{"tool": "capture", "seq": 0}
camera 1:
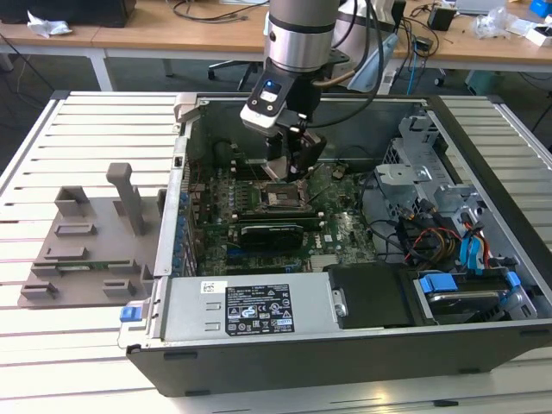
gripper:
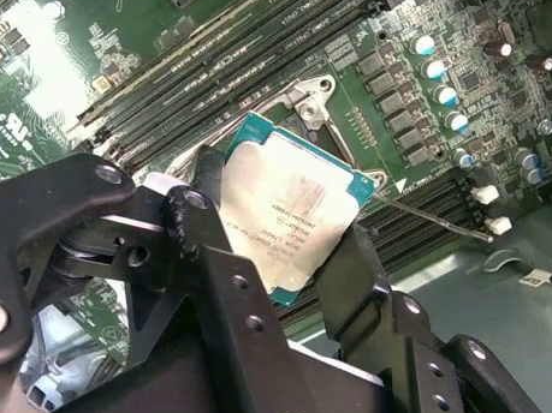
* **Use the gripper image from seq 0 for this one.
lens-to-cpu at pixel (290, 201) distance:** 142 mm
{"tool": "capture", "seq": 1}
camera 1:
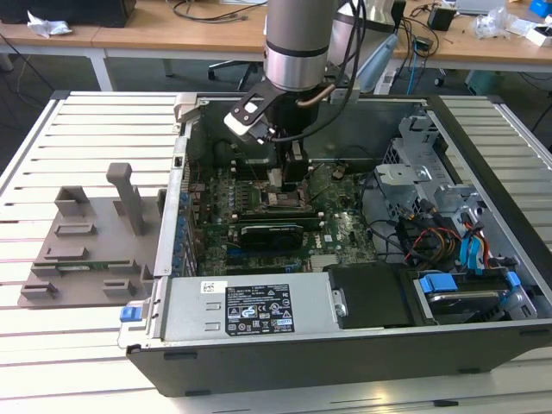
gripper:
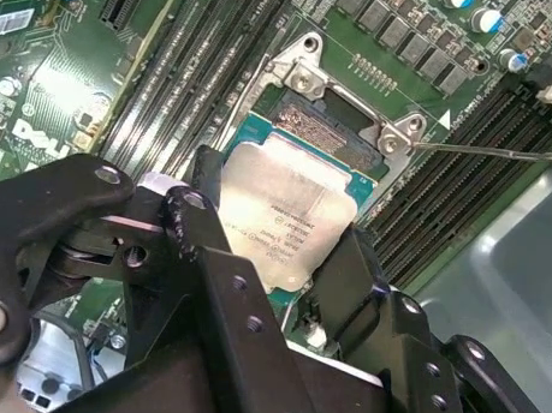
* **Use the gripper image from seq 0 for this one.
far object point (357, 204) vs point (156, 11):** Point (156, 11)
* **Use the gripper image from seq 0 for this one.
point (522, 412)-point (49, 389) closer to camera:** Point (522, 412)
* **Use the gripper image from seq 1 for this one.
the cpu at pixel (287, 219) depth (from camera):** 144 mm
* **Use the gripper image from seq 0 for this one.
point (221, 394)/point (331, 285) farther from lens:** Point (331, 285)
